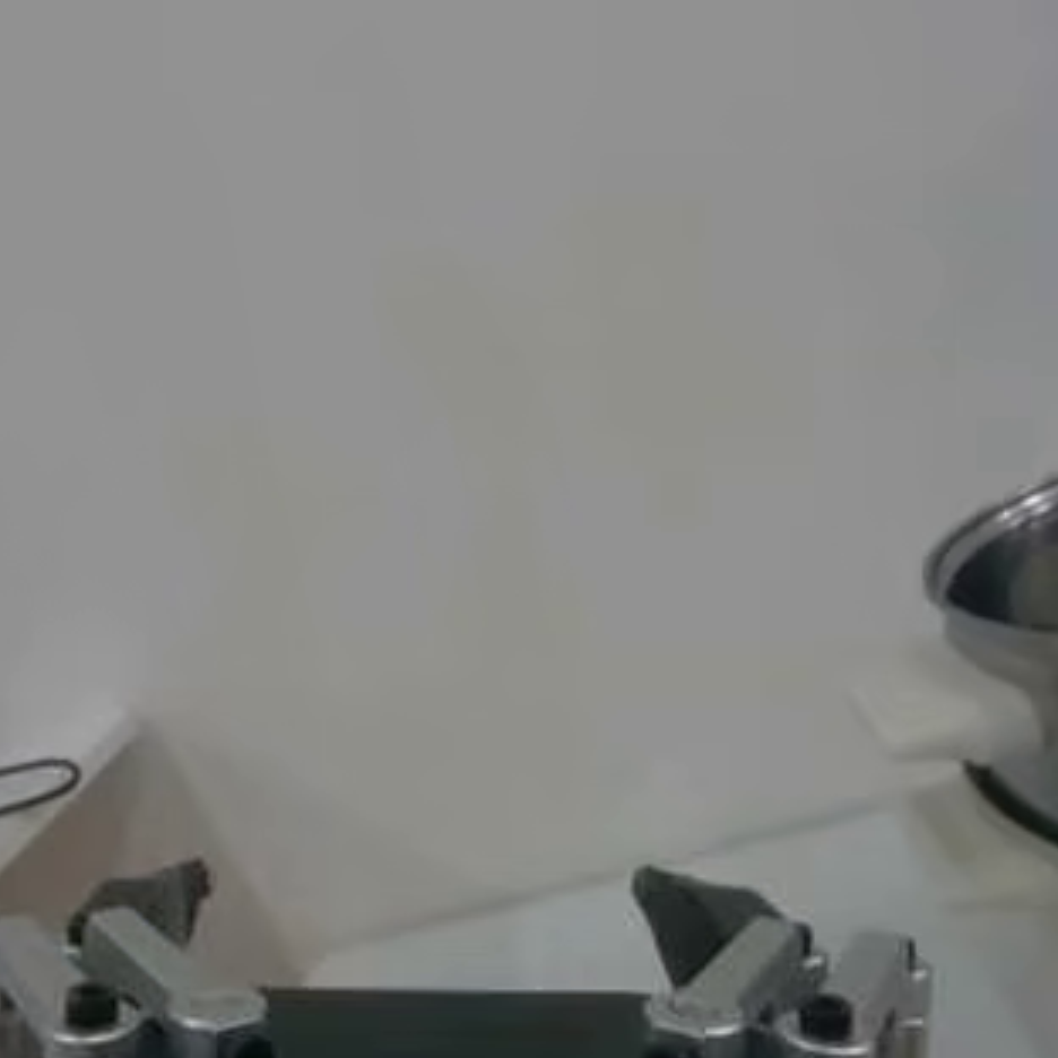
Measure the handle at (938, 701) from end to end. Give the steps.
True size ≈ 5.7 cm
Edge pixels: (852, 701), (1032, 701)
Size in pixels = 1032 - 852 = 180 px
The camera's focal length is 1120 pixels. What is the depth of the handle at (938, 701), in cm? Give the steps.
Distance from the camera = focal length × true size / size in pixels = 1120 × 5.7 / 180 = 35.5 cm
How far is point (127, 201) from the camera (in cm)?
68.6
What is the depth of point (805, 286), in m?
0.642
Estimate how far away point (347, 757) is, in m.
0.740
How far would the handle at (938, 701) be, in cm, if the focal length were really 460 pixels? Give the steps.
Distance from the camera = focal length × true size / size in pixels = 460 × 5.7 / 180 = 14.6 cm
